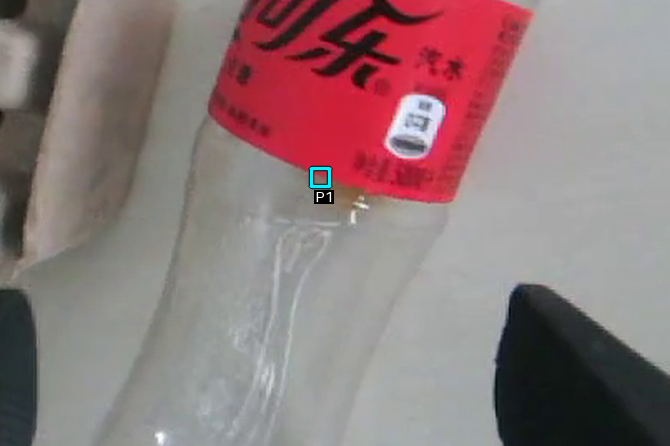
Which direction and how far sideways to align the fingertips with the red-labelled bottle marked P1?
Right by 0.5 in

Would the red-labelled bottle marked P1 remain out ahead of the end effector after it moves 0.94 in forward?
Yes

